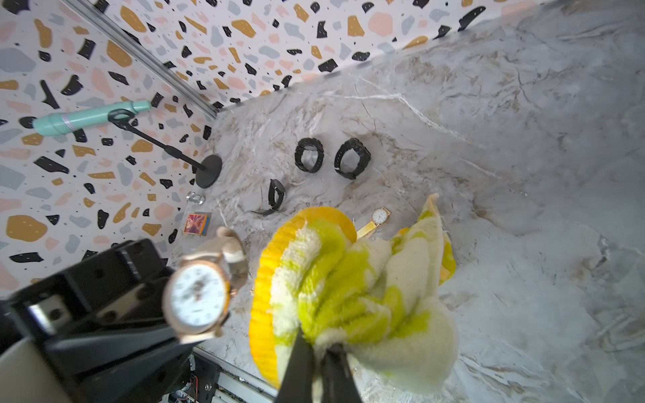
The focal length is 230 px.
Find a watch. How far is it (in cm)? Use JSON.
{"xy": [200, 290], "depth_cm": 10.8}
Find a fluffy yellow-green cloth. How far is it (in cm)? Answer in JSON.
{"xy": [337, 286], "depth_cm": 9.4}
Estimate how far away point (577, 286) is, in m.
0.29
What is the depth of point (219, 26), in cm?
61.2
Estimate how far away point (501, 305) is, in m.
0.32
